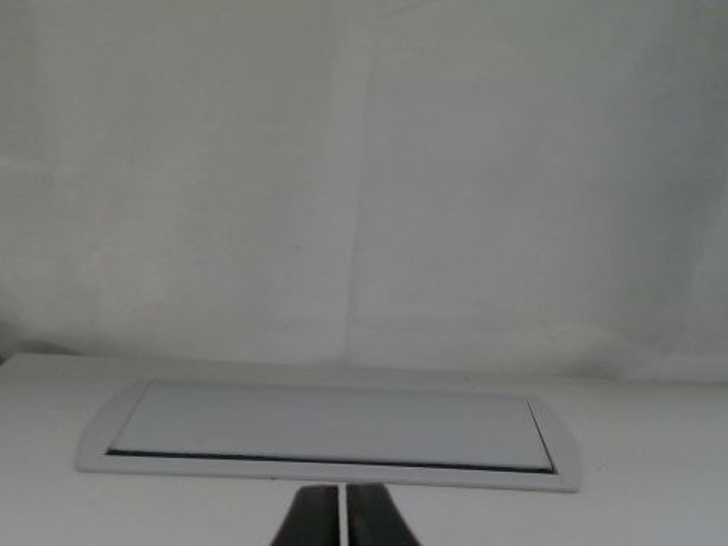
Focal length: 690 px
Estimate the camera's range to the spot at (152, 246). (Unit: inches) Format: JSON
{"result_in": 21.8}
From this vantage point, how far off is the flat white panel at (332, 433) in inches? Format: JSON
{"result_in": 19.4}
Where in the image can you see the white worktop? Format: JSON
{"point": [669, 454]}
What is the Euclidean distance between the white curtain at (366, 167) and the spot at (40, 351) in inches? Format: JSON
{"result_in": 12.9}
